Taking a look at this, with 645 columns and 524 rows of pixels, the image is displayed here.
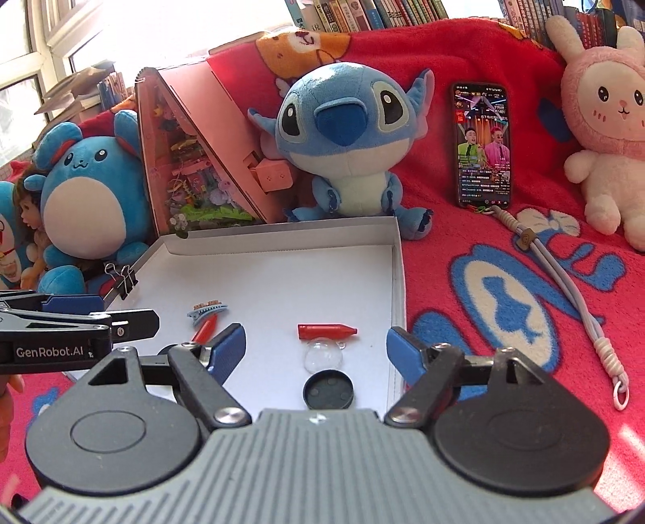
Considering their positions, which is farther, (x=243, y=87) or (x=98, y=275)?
(x=98, y=275)

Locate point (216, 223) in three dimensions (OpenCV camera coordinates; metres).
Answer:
(-0.126, -0.041, 0.352)

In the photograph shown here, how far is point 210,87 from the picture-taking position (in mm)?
307

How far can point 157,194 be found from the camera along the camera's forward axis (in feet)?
1.115

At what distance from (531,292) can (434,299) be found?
0.092 metres

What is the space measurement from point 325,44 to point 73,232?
0.420 meters

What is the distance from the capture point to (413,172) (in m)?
0.368

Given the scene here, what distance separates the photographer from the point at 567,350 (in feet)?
0.534

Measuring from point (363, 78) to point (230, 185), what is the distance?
179 mm

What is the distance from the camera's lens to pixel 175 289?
31.3 centimetres

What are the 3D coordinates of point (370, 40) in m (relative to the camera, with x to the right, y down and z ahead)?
(0.067, -0.281, 0.311)

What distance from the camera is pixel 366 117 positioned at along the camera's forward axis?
24.5cm

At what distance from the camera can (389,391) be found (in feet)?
0.594

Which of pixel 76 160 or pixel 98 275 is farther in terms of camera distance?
pixel 98 275

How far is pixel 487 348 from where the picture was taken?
189 mm

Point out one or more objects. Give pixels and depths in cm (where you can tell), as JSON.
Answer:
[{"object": "hair clip", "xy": [208, 309], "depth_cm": 26.1}, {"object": "phone", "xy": [482, 145], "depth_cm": 32.0}, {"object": "lanyard", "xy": [564, 282], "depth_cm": 20.2}, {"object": "Stitch plush", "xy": [347, 133], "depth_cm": 25.4}, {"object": "clear dome", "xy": [325, 357]}, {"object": "black binder clip", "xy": [123, 278], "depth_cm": 29.4}]

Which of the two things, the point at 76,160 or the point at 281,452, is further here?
the point at 76,160

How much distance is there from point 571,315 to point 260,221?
1.088ft
